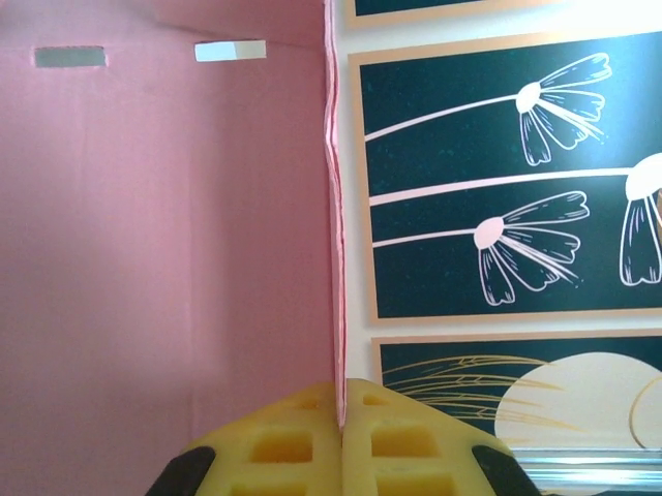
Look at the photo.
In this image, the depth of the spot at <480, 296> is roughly 51.0 centimeters.
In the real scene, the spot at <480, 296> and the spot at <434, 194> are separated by 14.8 centimeters, point to point.
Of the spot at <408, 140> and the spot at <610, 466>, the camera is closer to the spot at <408, 140>.
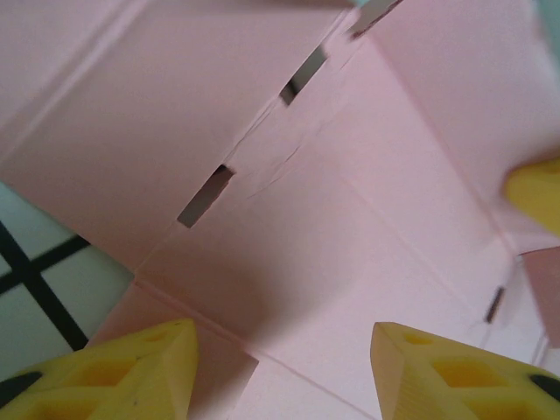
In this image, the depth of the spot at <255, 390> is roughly 10.7 centimeters.
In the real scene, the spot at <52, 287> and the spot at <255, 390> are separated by 6.5 centimeters, point to point.
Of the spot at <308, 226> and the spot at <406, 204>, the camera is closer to the spot at <308, 226>.
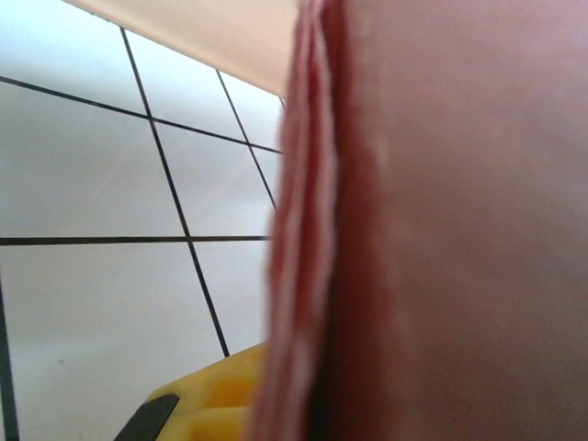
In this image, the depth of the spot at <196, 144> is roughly 28.5 centimeters.
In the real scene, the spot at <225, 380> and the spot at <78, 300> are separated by 12.7 centimeters, point to point.
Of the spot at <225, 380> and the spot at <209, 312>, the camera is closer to the spot at <225, 380>.
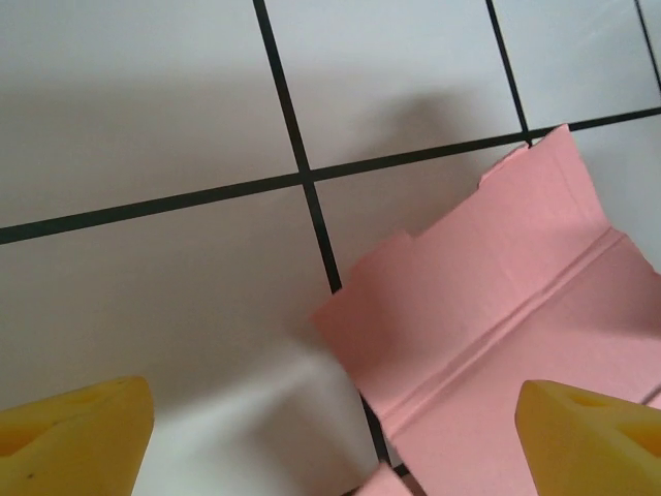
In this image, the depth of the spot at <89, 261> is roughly 10.7 centimeters.
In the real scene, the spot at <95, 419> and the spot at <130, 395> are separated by 1.2 centimeters, point to point.
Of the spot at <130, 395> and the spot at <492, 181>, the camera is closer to the spot at <130, 395>.
